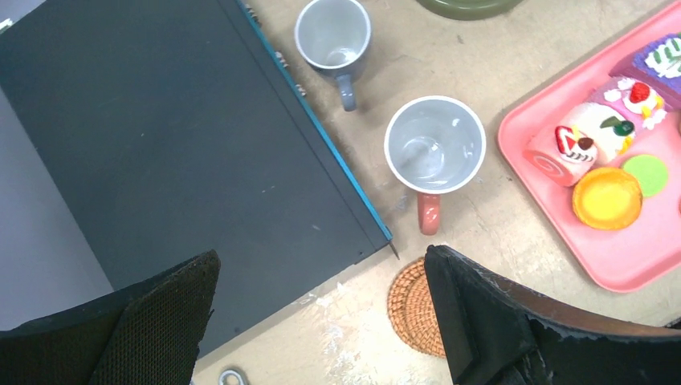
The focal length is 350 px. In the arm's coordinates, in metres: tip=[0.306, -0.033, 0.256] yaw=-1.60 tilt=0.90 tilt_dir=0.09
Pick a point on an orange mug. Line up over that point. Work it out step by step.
Orange mug: pixel (436, 142)
Going straight down, the gripper lands at: (365, 232)
Offset right in the picture ~ 0.073 m
Offset up in the picture ~ 0.095 m
Picture right, in the arm's axes = (cos(yaw), sin(yaw)) = (cos(-1.60), sin(-1.60)) = (-0.029, -1.000)
Picture up, in the arm's axes = (-sin(yaw), cos(yaw)) = (1.000, -0.029)
Move = offset right * picture right + offset up * picture up = 0.073 * (-0.029, -1.000) + 0.095 * (1.000, -0.029) = (0.093, -0.076) m
New position = tip + move = (0.306, -0.033) + (0.093, -0.076) = (0.399, -0.109) m
Length of the move = sqrt(0.093**2 + (-0.076)**2) = 0.120 m
Already lined up (within 0.02 m)? 0.120 >= 0.02, so no
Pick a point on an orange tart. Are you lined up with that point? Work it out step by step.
Orange tart: pixel (606, 194)
Going straight down, the gripper lands at: (365, 232)
Offset right in the picture ~ 0.237 m
Offset up in the picture ~ 0.038 m
Picture right, in the arm's axes = (cos(yaw), sin(yaw)) = (cos(-1.60), sin(-1.60)) = (-0.029, -1.000)
Picture up, in the arm's axes = (-sin(yaw), cos(yaw)) = (1.000, -0.029)
Move = offset right * picture right + offset up * picture up = 0.237 * (-0.029, -1.000) + 0.038 * (1.000, -0.029) = (0.031, -0.238) m
New position = tip + move = (0.306, -0.033) + (0.031, -0.238) = (0.337, -0.271) m
Length of the move = sqrt(0.031**2 + (-0.238)**2) = 0.240 m
Lined up (within 0.02 m)? 0.240 >= 0.02, so no
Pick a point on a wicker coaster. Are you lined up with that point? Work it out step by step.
Wicker coaster: pixel (409, 302)
Going straight down, the gripper lands at: (365, 232)
Offset right in the picture ~ 0.044 m
Offset up in the picture ~ -0.077 m
Picture right, in the arm's axes = (cos(yaw), sin(yaw)) = (cos(-1.60), sin(-1.60)) = (-0.029, -1.000)
Picture up, in the arm's axes = (-sin(yaw), cos(yaw)) = (1.000, -0.029)
Move = offset right * picture right + offset up * picture up = 0.044 * (-0.029, -1.000) + (-0.077) * (1.000, -0.029) = (-0.078, -0.042) m
New position = tip + move = (0.306, -0.033) + (-0.078, -0.042) = (0.228, -0.075) m
Length of the move = sqrt((-0.078)**2 + (-0.042)**2) = 0.089 m
Lined up (within 0.02 m)? 0.089 >= 0.02, so no
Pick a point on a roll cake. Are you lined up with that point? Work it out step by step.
Roll cake: pixel (561, 151)
Going straight down, the gripper lands at: (365, 232)
Offset right in the picture ~ 0.181 m
Offset up in the picture ~ 0.075 m
Picture right, in the arm's axes = (cos(yaw), sin(yaw)) = (cos(-1.60), sin(-1.60)) = (-0.029, -1.000)
Picture up, in the arm's axes = (-sin(yaw), cos(yaw)) = (1.000, -0.029)
Move = offset right * picture right + offset up * picture up = 0.181 * (-0.029, -1.000) + 0.075 * (1.000, -0.029) = (0.070, -0.183) m
New position = tip + move = (0.306, -0.033) + (0.070, -0.183) = (0.376, -0.216) m
Length of the move = sqrt(0.070**2 + (-0.183)**2) = 0.196 m
Lined up (within 0.02 m)? 0.196 >= 0.02, so no
